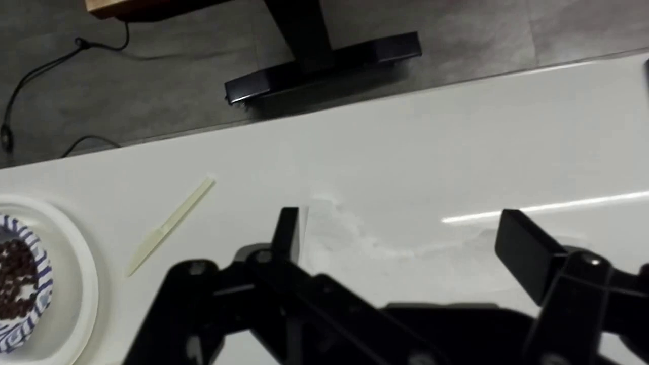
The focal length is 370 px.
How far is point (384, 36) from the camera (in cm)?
122.7
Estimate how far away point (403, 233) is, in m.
0.394
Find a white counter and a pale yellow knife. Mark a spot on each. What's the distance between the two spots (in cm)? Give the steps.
White counter: pixel (380, 152), depth ≈ 40.0 cm
Pale yellow knife: pixel (170, 227), depth ≈ 42.3 cm
Difference in the image plane ≈ 25.0 cm
Depth difference = 42.3 − 40.0 = 2.3 cm
Total distance = √(difference in the image plane² + depth difference²) = √(25.0² + 2.3²) = 25.1 cm
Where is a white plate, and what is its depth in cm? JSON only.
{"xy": [83, 274], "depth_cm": 41.5}
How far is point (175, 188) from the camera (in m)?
0.425
